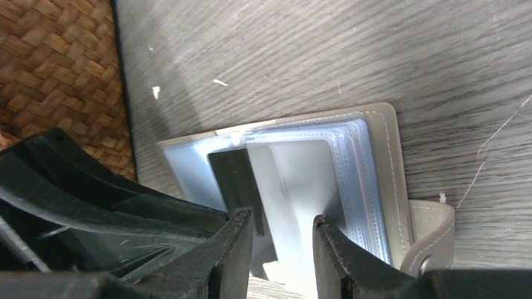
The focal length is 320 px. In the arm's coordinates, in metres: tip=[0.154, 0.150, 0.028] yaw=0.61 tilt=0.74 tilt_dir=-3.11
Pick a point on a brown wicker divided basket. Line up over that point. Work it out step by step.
Brown wicker divided basket: pixel (49, 71)
Where the gripper would land: (299, 206)
Gap right in the picture ≈ -0.149 m
Gap up in the picture ≈ 0.056 m
Picture right, in the arm's axes = (cos(yaw), sin(yaw)) = (cos(0.61), sin(0.61)) = (0.820, 0.573)
Picture up, in the arm's axes = (-sin(yaw), cos(yaw)) = (-0.573, 0.820)
Move = gap right × picture right + gap up × picture up = -0.149 × (0.820, 0.573) + 0.056 × (-0.573, 0.820) = (-0.154, -0.039) m
New position = tip + move = (0.154, 0.150) + (-0.154, -0.039) = (0.000, 0.111) m
Length of the move = √((-0.154)² + (-0.039)²) = 0.159 m
Lined up to begin with (within 0.02 m)? 0.159 ≥ 0.02, so no
